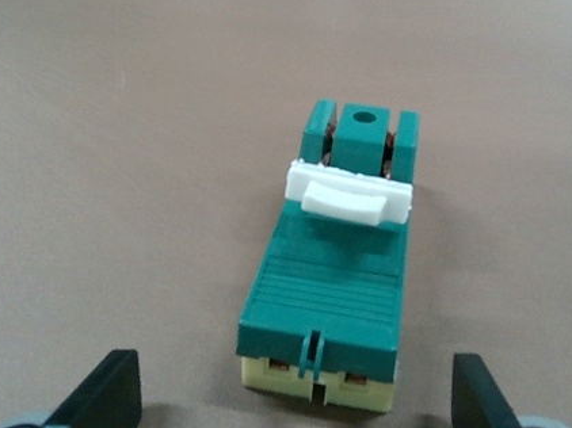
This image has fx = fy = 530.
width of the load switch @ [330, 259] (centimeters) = 4
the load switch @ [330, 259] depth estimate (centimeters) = 16
